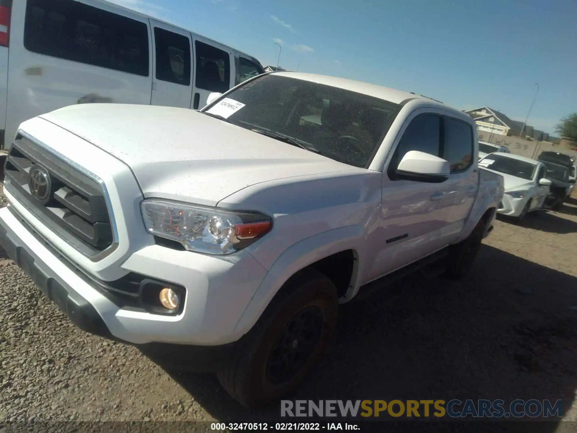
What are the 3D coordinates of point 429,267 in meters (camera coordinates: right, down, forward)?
(1.46, 0.53, 4.62)

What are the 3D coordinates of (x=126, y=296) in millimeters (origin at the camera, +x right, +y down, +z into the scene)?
(-730, 363, 2008)

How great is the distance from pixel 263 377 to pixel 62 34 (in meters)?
5.03

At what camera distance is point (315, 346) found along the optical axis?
2.74 metres

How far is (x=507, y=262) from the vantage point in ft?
21.9

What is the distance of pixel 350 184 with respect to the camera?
2.62 m

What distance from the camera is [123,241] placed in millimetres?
1976

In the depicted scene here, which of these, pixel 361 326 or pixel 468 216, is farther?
pixel 468 216

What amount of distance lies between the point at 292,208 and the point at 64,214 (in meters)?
1.16

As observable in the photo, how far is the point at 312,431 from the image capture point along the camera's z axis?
256 centimetres

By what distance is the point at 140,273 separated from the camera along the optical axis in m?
1.95

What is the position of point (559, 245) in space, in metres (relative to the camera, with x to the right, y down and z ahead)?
(5.32, 0.57, 8.73)

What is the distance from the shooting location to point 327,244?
7.80 ft

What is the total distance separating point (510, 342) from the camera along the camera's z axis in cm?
402

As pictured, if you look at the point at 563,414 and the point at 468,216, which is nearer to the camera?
the point at 563,414

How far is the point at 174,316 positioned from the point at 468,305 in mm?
3730

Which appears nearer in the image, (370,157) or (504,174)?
(370,157)

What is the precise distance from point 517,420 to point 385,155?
6.55 ft

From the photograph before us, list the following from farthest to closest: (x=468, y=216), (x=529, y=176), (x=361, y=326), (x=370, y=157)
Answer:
(x=529, y=176) → (x=468, y=216) → (x=361, y=326) → (x=370, y=157)

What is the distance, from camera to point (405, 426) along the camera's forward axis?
9.02 ft

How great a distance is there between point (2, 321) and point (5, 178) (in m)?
0.92

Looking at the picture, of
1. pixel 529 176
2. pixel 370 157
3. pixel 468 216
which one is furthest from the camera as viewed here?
pixel 529 176

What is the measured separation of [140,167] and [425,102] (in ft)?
7.80
